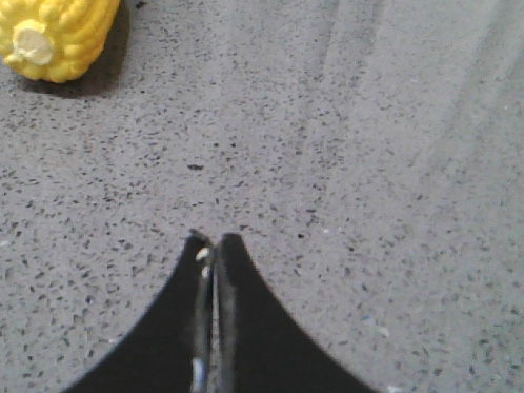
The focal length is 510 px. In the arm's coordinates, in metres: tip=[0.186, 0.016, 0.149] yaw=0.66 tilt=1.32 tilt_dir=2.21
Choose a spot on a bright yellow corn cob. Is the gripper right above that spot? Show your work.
Bright yellow corn cob: pixel (53, 6)
Spot straight below the gripper: (204, 373)
Error right in the image ≈ -0.064 m
Error up in the image ≈ 0.126 m
Image right, in the arm's axes = (cos(yaw), sin(yaw)) = (cos(0.66), sin(0.66)) = (0.790, 0.613)
Image up, in the arm's axes = (-sin(yaw), cos(yaw)) = (-0.613, 0.790)
Move = error right · image right + error up · image up = -0.064 · (0.790, 0.613) + 0.126 · (-0.613, 0.790) = (-0.128, 0.060) m
Target = tip + move = (0.186, 0.016) + (-0.128, 0.060) = (0.058, 0.076) m
Distance to move = √((-0.128)² + 0.060²) = 0.141 m
Lined up (within 0.02 m)? 0.141 ≥ 0.02, so no
